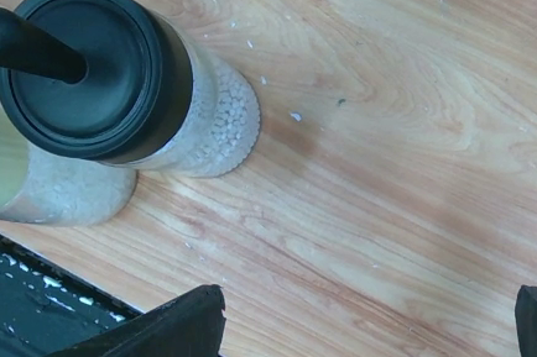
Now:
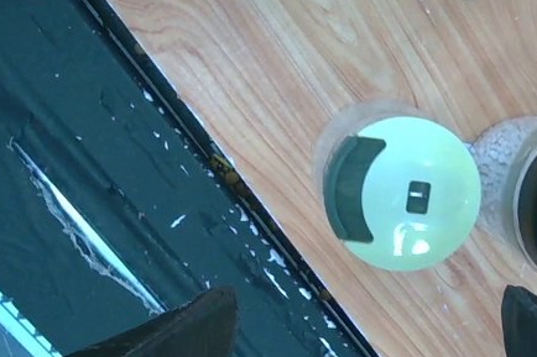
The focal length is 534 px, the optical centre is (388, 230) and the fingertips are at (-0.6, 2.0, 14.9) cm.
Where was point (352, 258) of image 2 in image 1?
[106, 254]
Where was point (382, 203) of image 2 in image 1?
out of view
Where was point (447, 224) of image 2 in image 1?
out of view
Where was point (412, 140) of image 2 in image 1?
out of view
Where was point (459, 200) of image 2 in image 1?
out of view
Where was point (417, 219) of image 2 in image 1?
out of view
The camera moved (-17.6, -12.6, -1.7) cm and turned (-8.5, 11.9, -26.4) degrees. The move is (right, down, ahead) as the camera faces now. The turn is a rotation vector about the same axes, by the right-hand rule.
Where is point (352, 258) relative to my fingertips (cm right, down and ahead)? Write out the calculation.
In image 1: (106, 254)
Lens distortion: small
With the camera's turn undone = (106, 254) rotated by (8.5, -11.9, 26.4) degrees = (-19, -4)
Shift in x = -19 - 352 = -371 px
Pixels from centre = -19 - 388 = -407 px
Depth = (focal length × move right - pixels from centre × move ahead) / shift = (534 × (-17.6) - (-407) × (-1.7)) / (-371) = (-9398.4 - 691.9) / (-371) = -10090.3 / (-371) = 27.2 cm
Right of the camera = (x - centre x) × depth / focal length = (352 - 388) × 27.2 / 534 = -1.8 cm
Down from the camera = (y - centre y) × depth / focal length = (258 - 230) × 27.2 / 534 = 1.4 cm
Offset = (right, down, depth) - fingertips = (-1.8, 1.4, 27.2) - (-0.6, 2.0, 14.9) = (-1.2, -0.6, 12.3) cm
If I closed now, would that point be between the fingertips? no
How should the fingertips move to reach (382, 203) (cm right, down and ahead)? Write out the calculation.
In image 1: out of view, so can't triangulate
Depth ≈ 15.7 cm
Right of the camera = (x - centre x) × depth / focal length = (382 - 388) × 15.7 / 534 = -0.2 cm
Down from the camera = (y - centre y) × depth / focal length = (203 - 230) × 15.7 / 534 = -0.8 cm
Offset = (right, down, depth) - fingertips = (-0.2, -0.8, 15.7) - (-0.6, 2.0, 14.9) = (0.4, -2.8, 0.8) cm
If I closed now, would that point be between the fingertips? no
